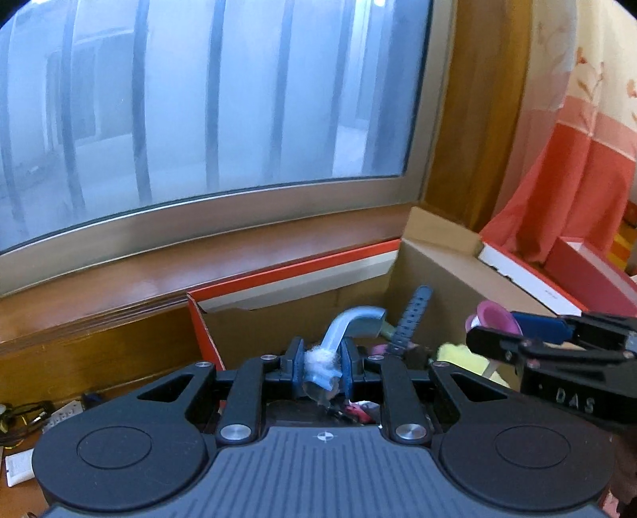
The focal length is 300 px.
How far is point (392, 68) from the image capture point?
1.258ft

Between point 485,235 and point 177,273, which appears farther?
point 485,235

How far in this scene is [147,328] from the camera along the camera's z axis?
0.244m

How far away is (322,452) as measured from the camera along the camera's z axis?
53 mm

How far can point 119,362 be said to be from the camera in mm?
239

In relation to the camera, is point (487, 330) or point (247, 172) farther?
point (247, 172)

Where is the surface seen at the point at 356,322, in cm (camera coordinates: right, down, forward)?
(1.7, 2.7, 16.3)

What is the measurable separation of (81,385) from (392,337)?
1.104ft

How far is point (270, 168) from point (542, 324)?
14.38 inches

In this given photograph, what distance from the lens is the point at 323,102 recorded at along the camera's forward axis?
14.63 inches

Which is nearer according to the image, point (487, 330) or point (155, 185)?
point (487, 330)

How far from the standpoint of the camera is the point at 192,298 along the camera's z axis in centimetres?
22.3

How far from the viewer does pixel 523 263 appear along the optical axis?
1.403 feet

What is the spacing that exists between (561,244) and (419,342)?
19.39 inches

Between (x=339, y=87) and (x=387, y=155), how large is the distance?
14.9 cm

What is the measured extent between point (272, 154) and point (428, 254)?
0.241 meters

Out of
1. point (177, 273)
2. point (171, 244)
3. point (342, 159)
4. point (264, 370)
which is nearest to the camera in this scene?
point (264, 370)

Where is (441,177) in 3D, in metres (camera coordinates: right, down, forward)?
(0.211, -0.174, 0.494)

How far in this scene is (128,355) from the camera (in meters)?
0.243

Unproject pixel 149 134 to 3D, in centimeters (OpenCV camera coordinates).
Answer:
(-20.4, -16.0, 27.4)

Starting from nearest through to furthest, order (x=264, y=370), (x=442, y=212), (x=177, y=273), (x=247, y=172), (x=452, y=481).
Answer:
(x=452, y=481), (x=264, y=370), (x=177, y=273), (x=247, y=172), (x=442, y=212)

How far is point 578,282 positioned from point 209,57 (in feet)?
2.588

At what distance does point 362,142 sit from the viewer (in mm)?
437
